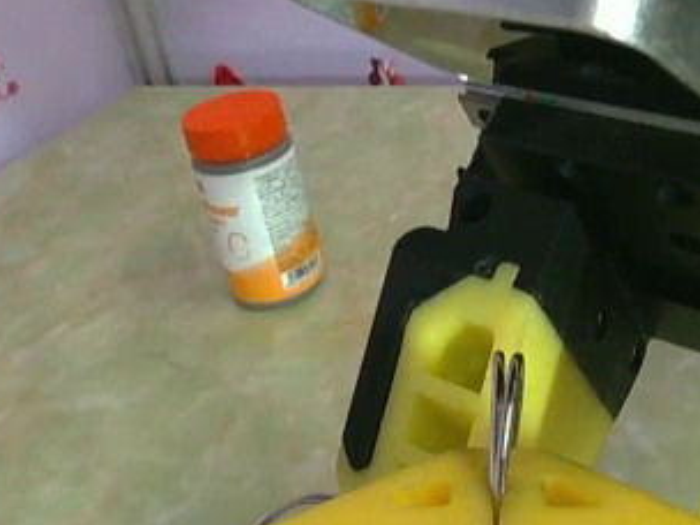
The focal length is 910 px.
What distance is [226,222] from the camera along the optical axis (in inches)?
19.04

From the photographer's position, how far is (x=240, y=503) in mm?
390

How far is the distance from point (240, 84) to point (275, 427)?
0.546m

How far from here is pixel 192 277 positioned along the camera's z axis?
55.6 centimetres

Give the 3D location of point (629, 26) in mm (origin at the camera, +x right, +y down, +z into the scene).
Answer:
(23, -19, 71)

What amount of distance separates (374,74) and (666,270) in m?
0.704

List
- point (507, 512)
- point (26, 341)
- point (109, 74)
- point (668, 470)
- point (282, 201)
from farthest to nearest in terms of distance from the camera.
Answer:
point (109, 74), point (26, 341), point (282, 201), point (668, 470), point (507, 512)

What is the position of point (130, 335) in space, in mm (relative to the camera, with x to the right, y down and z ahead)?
(-116, 37, 517)

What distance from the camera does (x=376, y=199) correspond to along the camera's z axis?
593 mm

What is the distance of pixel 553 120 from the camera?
137mm

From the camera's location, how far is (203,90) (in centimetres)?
84.5

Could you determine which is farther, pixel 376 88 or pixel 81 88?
pixel 81 88

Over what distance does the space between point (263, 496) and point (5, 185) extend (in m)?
0.439

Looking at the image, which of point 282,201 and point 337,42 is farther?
point 337,42

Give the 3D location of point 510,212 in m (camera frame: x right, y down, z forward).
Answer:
(0.025, -0.008, 0.140)

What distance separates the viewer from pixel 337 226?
0.572 meters

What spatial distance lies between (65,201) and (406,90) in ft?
0.901

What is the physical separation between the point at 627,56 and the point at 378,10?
0.083 feet

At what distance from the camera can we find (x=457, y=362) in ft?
0.462

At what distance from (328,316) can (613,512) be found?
41.6 centimetres

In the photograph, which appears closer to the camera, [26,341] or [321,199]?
[26,341]

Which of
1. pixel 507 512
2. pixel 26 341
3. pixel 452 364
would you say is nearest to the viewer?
pixel 507 512

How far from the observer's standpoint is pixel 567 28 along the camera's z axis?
74mm
